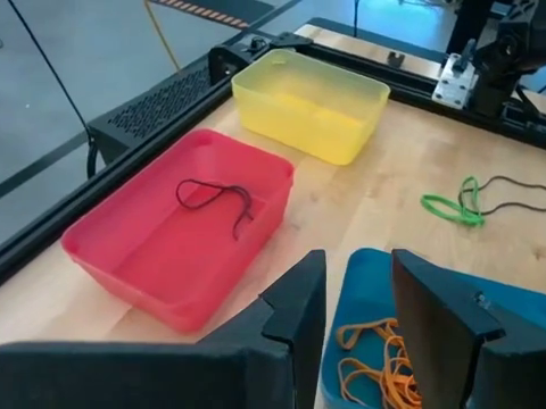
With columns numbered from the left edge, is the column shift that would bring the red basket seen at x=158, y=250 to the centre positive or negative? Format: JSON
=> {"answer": "positive"}
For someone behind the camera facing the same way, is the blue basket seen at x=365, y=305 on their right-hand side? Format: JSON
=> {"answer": "yes"}
